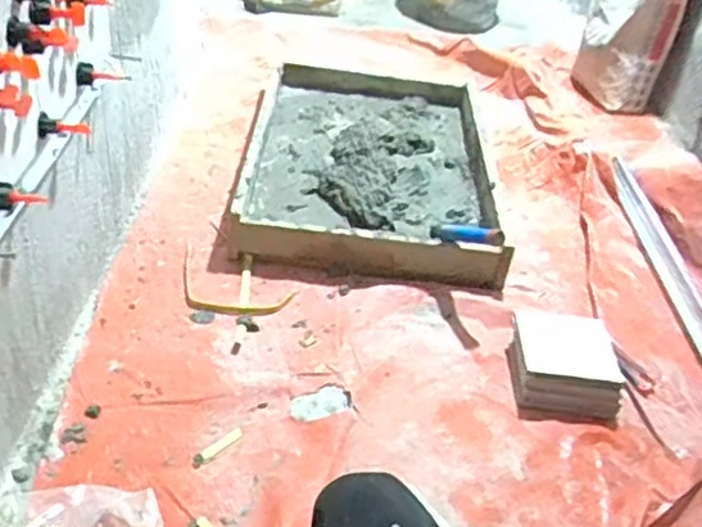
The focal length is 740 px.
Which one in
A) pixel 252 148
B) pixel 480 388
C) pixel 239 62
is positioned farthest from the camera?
pixel 239 62

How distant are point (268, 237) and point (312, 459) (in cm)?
46.4

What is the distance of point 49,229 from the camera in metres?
1.00

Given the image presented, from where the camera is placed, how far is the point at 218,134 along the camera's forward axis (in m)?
1.73

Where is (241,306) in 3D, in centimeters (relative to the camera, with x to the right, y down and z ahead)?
(-18.7, 7.4, 126.0)

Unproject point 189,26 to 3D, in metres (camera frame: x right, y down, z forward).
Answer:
(-0.486, -0.712, 2.201)

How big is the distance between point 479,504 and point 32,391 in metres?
0.64

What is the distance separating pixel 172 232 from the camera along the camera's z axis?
141.9 centimetres

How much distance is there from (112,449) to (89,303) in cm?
29.3

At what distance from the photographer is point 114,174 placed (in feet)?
4.28

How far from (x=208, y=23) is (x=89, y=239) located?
4.185 feet

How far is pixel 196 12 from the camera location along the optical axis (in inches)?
89.79

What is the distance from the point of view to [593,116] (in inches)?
79.41

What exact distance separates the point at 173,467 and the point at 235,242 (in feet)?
1.57

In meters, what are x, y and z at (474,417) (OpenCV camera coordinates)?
(0.188, 0.234, 1.138)

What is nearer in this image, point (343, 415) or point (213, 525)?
point (213, 525)

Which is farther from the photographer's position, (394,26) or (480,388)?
(394,26)

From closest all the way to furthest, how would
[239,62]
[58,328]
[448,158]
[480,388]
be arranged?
[58,328]
[480,388]
[448,158]
[239,62]

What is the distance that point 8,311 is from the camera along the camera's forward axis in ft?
2.92

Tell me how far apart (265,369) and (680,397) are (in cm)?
67.6

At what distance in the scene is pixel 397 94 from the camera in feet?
6.16

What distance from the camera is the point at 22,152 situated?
84.3 centimetres

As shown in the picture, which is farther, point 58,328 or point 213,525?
point 58,328
